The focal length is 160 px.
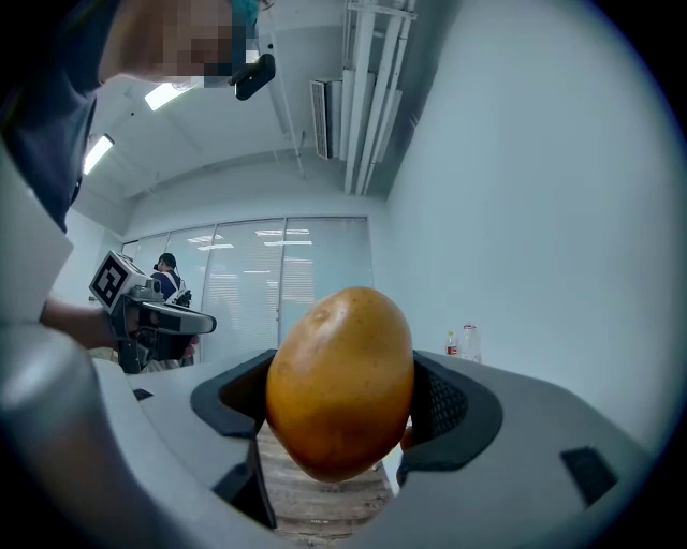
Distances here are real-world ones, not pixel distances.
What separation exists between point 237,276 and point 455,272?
90.62 inches

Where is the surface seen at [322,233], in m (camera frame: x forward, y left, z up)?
(2.104, 0.262, 0.515)

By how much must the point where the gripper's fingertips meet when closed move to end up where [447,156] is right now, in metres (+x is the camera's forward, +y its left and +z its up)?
(0.728, -0.704, 0.828)

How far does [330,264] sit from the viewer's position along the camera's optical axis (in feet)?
6.560

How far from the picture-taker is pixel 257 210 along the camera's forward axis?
2142 mm

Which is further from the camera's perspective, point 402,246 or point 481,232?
point 402,246

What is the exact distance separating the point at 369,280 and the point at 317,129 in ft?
6.107

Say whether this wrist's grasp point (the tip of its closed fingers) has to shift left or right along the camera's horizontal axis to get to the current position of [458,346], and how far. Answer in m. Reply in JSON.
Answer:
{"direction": "right", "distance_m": 0.693}

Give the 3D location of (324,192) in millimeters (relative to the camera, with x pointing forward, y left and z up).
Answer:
(2257, 262, 1182)

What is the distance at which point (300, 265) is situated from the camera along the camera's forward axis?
198.1 centimetres

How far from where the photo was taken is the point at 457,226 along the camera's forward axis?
2.750 ft

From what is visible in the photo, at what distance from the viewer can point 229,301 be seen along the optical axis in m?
1.825

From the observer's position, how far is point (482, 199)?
627 mm

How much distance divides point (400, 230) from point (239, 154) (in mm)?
2741

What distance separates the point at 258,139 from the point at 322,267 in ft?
7.127

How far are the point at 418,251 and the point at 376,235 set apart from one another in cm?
83.3

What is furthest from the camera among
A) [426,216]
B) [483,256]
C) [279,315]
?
[279,315]

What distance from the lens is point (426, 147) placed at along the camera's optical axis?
1052mm

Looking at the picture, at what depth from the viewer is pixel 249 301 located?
184.0 centimetres

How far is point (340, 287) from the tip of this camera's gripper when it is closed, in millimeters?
1827

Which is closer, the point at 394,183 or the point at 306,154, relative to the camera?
the point at 394,183

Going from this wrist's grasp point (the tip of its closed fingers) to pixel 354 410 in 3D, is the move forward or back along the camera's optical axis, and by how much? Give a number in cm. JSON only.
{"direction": "back", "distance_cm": 5.5}

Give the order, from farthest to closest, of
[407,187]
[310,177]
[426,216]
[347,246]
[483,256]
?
1. [310,177]
2. [347,246]
3. [407,187]
4. [426,216]
5. [483,256]

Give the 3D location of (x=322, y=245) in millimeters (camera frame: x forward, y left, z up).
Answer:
(2060, 255, 349)

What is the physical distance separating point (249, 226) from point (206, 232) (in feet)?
2.545

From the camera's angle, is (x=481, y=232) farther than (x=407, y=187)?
No

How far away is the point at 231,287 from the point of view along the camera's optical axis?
1.869 m
